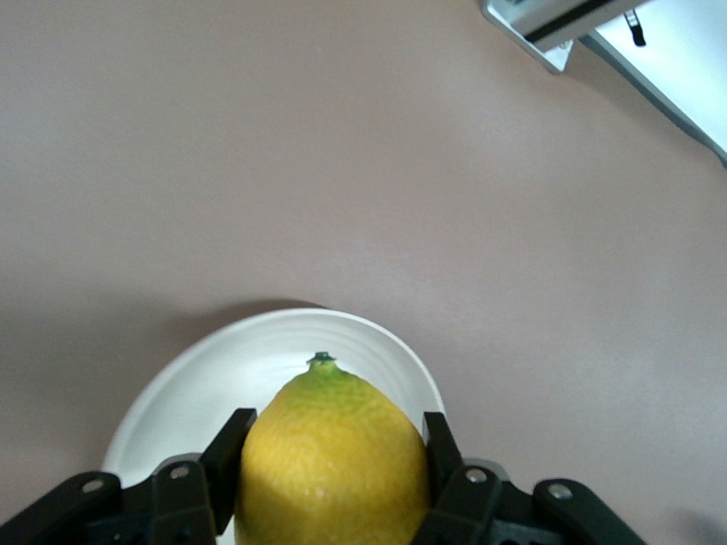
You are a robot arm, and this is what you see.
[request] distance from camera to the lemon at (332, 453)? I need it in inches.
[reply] 4.4
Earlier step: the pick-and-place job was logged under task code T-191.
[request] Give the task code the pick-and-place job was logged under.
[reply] T-191
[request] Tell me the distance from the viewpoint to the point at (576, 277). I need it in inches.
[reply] 14.2
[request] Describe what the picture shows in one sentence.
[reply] Two black gripper fingers are on either side of a yellow lemon with a green tip, above a white plate on a plain pinkish-beige surface.
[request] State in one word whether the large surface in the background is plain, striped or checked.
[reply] Plain
